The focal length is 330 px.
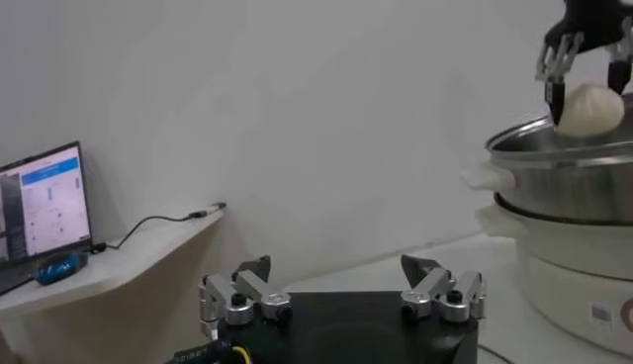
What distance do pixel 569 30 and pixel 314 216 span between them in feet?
1.75

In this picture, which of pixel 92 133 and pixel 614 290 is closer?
pixel 614 290

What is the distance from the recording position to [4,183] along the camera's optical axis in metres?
0.79

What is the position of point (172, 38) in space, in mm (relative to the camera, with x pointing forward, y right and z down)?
(702, -312, -323)

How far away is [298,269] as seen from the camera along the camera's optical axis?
0.77m

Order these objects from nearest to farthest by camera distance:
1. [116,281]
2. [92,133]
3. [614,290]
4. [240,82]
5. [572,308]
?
[614,290], [572,308], [116,281], [240,82], [92,133]

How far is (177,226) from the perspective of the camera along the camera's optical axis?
66.8cm

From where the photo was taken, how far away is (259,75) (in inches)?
27.32

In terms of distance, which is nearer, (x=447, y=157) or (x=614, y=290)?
(x=614, y=290)

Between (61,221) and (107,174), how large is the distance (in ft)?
0.46

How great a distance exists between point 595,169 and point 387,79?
17.43 inches

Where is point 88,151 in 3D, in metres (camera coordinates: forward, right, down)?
(0.774, -0.546, -0.085)

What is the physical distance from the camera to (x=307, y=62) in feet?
2.22

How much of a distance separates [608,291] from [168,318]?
875 millimetres

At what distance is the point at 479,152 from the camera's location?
0.67 meters

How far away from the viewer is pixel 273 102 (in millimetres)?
701

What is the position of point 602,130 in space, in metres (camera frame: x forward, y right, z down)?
(0.414, 0.366, -0.073)

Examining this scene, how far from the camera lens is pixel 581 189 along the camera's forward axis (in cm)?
29.6

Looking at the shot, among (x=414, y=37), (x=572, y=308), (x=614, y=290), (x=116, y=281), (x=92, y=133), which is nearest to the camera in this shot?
(x=614, y=290)

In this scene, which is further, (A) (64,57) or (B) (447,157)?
(A) (64,57)

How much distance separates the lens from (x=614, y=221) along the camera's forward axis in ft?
0.93

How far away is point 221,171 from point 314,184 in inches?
8.49

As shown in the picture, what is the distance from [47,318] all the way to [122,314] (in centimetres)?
21.6
